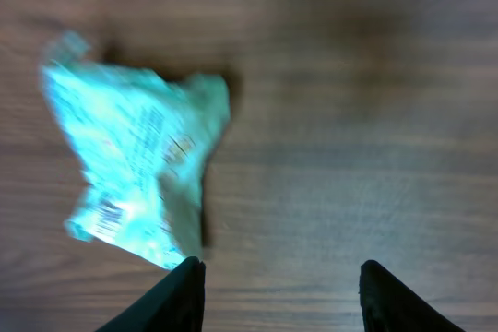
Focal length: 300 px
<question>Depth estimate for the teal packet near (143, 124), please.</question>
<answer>Around 4.8 inches</answer>
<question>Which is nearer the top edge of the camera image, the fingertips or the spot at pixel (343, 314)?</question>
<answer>The fingertips</answer>
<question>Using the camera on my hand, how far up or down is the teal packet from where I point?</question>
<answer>Up 1.4 inches</answer>
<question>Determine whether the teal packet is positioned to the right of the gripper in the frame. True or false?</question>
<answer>False</answer>
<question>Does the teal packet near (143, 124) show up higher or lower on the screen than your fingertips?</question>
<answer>Higher</answer>
